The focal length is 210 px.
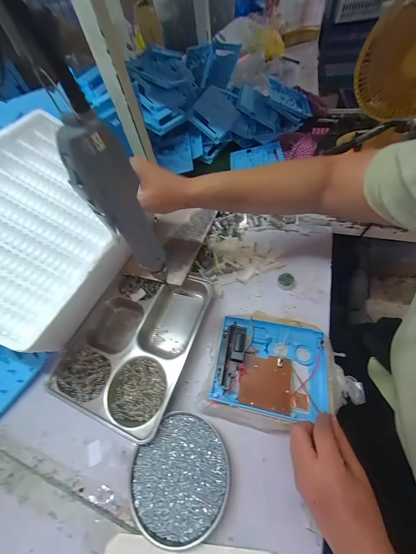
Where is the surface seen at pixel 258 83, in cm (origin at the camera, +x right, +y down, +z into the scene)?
(20.1, -76.9, 85.2)

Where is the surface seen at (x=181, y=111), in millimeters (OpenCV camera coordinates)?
(-77, -486, 629)

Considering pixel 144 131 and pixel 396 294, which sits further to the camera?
pixel 396 294

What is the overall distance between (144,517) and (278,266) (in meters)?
0.450

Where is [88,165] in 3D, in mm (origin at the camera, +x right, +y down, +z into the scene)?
(-91, -85, 163)

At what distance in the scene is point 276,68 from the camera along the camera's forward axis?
2.890 feet

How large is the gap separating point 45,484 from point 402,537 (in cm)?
51.2

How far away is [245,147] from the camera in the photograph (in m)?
0.736

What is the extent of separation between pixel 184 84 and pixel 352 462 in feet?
3.039

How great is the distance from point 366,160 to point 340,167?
3.6 cm

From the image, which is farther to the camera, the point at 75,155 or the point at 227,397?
the point at 227,397

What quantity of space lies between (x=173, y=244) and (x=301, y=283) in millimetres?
289

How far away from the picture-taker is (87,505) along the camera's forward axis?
0.299 meters

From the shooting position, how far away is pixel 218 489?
28.3cm

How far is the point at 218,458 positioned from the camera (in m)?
0.301

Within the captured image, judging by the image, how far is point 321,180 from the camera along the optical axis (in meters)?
0.312

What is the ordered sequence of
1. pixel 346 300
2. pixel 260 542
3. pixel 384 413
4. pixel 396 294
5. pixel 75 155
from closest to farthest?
pixel 75 155, pixel 260 542, pixel 384 413, pixel 346 300, pixel 396 294

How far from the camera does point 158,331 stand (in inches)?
16.87

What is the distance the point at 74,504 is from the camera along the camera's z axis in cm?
30.1

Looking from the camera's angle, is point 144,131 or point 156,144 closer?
point 144,131

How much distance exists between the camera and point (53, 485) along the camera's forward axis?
318mm

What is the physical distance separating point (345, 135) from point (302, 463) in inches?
33.30

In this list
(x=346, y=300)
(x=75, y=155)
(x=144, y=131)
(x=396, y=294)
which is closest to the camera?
(x=75, y=155)
